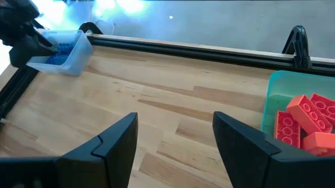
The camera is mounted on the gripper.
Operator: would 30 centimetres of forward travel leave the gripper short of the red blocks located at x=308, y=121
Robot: no
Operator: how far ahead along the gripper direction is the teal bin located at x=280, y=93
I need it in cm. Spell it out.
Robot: twenty-two centimetres
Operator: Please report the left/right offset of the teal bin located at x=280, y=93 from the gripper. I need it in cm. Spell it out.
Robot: right by twenty-two centimetres
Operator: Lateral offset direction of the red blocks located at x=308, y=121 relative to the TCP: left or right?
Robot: right
